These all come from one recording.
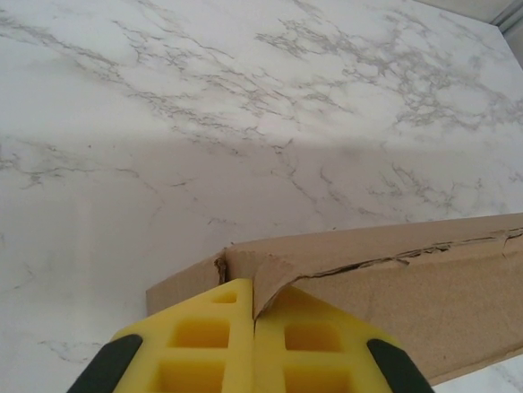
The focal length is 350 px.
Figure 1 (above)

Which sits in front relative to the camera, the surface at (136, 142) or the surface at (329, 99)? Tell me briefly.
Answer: Closer: the surface at (136, 142)
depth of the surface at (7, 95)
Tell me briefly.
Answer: Around 260 mm.
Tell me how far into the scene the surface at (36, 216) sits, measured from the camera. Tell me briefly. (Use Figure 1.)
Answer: It's 235 mm away.
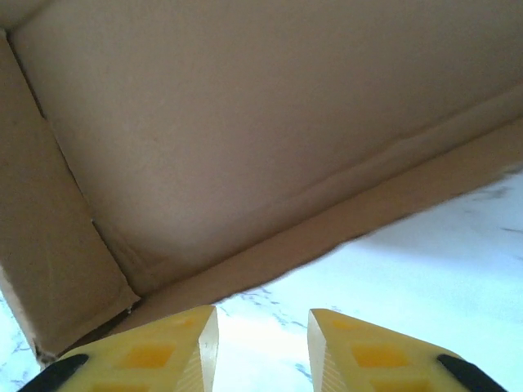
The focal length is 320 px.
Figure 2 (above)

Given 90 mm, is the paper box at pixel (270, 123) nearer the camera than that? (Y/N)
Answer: N
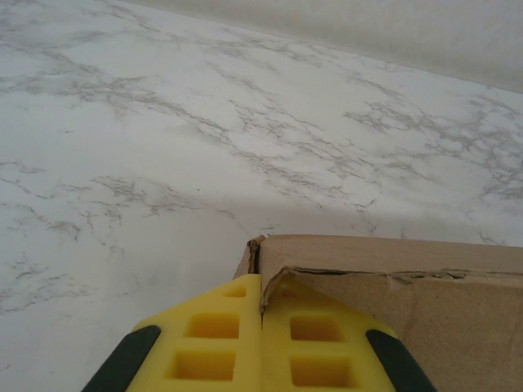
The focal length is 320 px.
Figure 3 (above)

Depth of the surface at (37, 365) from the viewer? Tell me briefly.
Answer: It's 202 mm away.
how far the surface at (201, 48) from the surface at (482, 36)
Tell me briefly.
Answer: Close to 473 mm.
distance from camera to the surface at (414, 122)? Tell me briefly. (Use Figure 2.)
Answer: Estimated at 132 mm.
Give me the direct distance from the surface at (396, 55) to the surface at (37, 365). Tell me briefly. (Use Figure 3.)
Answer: About 632 mm apart.
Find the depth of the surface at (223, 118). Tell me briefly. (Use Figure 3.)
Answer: It's about 373 mm away.
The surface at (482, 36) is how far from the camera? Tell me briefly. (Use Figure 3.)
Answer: Its depth is about 537 mm.
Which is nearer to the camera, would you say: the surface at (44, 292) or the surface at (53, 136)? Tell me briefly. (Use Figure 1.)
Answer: That's the surface at (44, 292).
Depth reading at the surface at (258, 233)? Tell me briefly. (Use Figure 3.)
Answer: I'd estimate 294 mm.
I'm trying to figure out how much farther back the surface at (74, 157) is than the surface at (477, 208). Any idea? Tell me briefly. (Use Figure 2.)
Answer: That's about 35 mm.
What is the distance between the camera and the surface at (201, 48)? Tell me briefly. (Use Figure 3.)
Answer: Approximately 447 mm.
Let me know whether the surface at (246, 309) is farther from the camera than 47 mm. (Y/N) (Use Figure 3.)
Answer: Y
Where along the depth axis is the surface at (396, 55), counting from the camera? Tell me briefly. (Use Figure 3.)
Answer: 560 mm.
